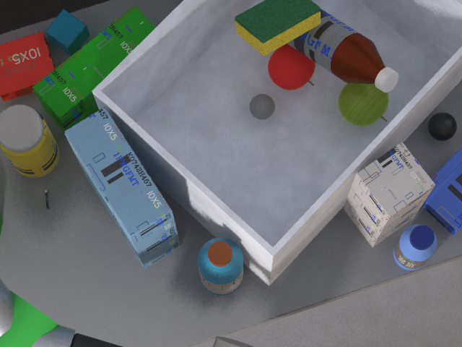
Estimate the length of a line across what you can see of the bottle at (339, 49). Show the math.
True size: about 13.7 cm
Opposite edges: (309, 30), (395, 85)
Size in pixels = sqrt((395 - 309)^2 + (85 - 30)^2) = 102 px
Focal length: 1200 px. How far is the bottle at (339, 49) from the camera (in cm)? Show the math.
Distance = focal length * true size / size in pixels = 1200 * 13.7 / 102 = 161.2 cm
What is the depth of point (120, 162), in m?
1.445
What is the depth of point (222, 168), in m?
1.664
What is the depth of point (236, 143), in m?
1.673
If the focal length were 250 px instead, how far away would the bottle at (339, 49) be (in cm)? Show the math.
Distance = focal length * true size / size in pixels = 250 * 13.7 / 102 = 33.6 cm
